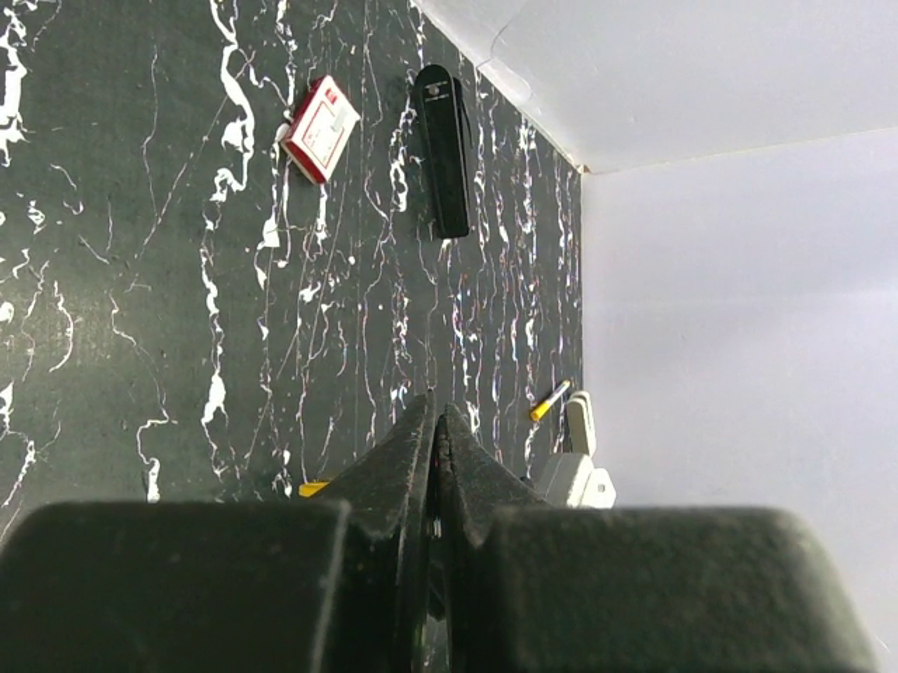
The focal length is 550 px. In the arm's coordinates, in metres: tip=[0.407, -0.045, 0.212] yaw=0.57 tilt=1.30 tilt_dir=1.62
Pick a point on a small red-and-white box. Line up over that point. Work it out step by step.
Small red-and-white box: pixel (316, 139)
Going straight down, the gripper lands at: (62, 405)
Offset right in the picture ~ 0.135 m
Offset up in the picture ~ 0.179 m
Picture right, in the arm's axes = (cos(yaw), sin(yaw)) = (cos(0.57), sin(0.57)) = (0.842, 0.540)
Picture up, in the arm's axes = (-sin(yaw), cos(yaw)) = (-0.540, 0.842)
Move = offset right * picture right + offset up * picture up = 0.135 * (0.842, 0.540) + 0.179 * (-0.540, 0.842) = (0.017, 0.224) m
New position = tip + move = (0.407, -0.045) + (0.017, 0.224) = (0.424, 0.179) m
Distance to move = sqrt(0.017**2 + 0.224**2) = 0.225 m
Lined up already (within 0.02 m)? 0.225 >= 0.02, so no
